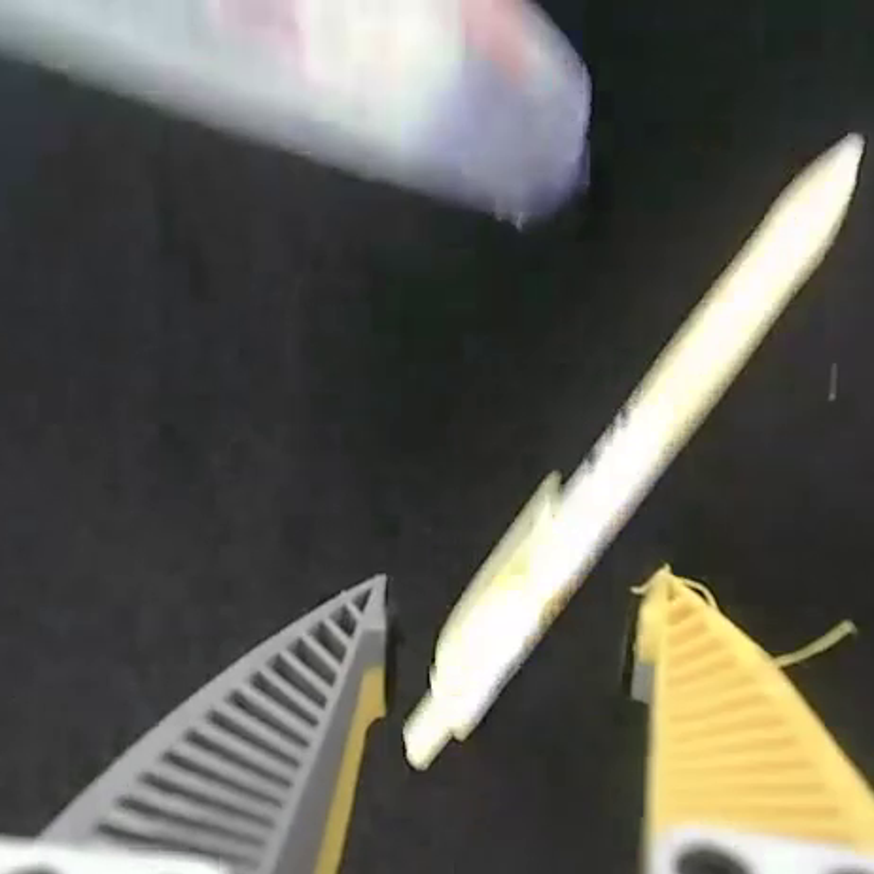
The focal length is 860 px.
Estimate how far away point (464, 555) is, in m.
0.189
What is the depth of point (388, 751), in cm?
18.8
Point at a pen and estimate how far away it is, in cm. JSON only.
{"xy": [651, 426], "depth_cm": 18.5}
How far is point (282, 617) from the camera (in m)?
0.195
